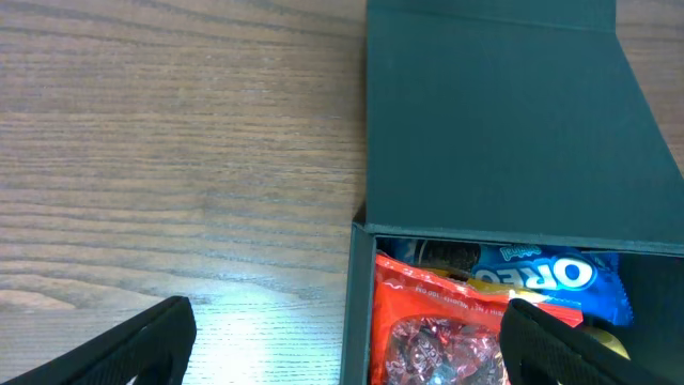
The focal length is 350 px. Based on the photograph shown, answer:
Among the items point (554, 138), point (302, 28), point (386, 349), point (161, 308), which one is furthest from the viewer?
point (302, 28)

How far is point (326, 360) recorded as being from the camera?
0.853 ft

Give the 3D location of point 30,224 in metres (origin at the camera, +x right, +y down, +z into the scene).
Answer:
(-0.226, 0.022, 0.246)

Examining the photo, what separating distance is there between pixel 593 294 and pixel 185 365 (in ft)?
0.831

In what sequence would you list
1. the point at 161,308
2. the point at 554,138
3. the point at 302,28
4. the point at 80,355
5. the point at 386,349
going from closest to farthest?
1. the point at 80,355
2. the point at 161,308
3. the point at 386,349
4. the point at 554,138
5. the point at 302,28

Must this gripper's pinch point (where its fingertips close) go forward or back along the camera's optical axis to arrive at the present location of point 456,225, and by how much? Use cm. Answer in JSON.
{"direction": "forward", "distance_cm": 9.1}

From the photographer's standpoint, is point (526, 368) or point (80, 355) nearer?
point (80, 355)

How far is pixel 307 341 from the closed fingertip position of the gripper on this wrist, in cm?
18.4

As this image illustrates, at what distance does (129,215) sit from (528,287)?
281mm

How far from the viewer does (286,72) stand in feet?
0.851

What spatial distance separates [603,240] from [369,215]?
0.428 feet

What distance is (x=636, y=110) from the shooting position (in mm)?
236

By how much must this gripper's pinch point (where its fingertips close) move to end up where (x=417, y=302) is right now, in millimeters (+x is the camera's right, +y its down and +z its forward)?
(40, 26, 93)

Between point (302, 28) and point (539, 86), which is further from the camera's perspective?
point (302, 28)

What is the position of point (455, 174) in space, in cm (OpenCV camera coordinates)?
(6.4, -1.0, 19.9)

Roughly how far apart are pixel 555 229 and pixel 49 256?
334mm

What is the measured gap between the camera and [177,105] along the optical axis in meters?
0.254

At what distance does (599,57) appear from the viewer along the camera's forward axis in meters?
0.259

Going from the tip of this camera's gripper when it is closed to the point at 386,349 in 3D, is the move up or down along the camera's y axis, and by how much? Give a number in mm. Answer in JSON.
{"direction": "down", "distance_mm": 52}

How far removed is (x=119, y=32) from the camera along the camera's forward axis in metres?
0.251

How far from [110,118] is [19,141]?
0.065m

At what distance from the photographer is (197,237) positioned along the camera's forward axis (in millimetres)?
254

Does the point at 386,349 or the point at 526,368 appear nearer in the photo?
the point at 526,368

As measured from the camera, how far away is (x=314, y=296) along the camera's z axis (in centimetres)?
26.0

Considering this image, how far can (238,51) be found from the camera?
0.844ft

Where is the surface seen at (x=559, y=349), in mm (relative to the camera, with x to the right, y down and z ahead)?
(44, 32, 70)

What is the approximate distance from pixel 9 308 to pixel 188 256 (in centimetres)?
13.0
